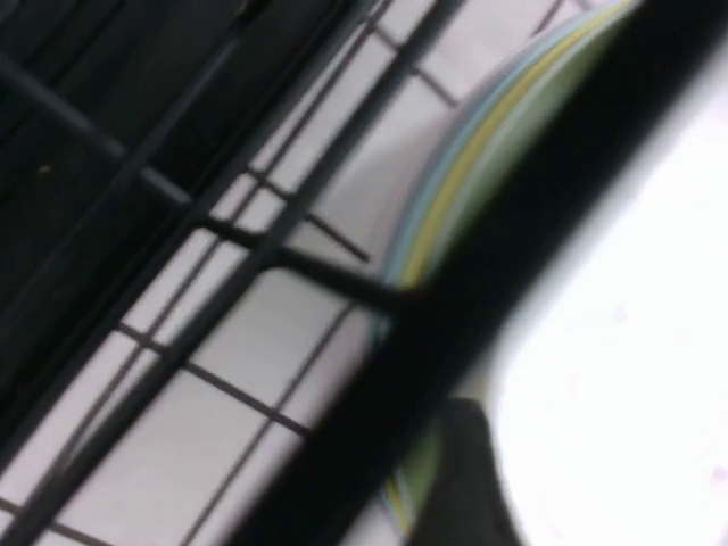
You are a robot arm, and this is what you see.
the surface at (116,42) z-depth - 157 millimetres
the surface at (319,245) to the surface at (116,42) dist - 68 millimetres
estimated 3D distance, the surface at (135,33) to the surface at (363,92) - 58 millimetres
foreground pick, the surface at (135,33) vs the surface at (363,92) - The surface at (135,33)
